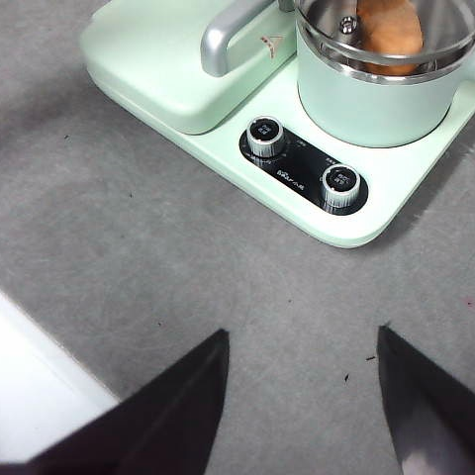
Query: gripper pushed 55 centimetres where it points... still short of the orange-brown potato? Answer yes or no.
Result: No.
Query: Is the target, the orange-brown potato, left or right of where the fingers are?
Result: Right.
